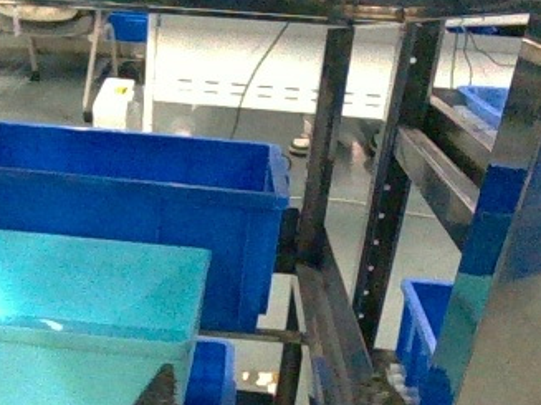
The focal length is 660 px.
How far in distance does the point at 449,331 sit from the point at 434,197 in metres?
0.475

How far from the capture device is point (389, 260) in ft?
3.396

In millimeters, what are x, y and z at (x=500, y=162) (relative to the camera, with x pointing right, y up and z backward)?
(81, 14, -246)

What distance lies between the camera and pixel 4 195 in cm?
72.4

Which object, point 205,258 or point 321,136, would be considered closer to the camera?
point 205,258

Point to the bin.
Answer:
[20, 321]

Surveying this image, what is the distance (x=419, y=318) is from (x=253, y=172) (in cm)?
38.8

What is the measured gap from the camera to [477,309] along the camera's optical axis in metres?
0.257

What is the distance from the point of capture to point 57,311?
2.406 ft

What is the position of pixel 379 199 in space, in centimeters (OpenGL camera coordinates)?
(15.5, 0.4, -98.6)

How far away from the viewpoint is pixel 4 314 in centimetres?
73.2

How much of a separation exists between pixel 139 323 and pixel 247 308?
12.5cm

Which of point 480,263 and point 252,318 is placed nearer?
point 480,263

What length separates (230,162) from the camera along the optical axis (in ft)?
3.414

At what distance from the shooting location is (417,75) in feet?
3.040

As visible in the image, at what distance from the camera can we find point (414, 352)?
1.208 m
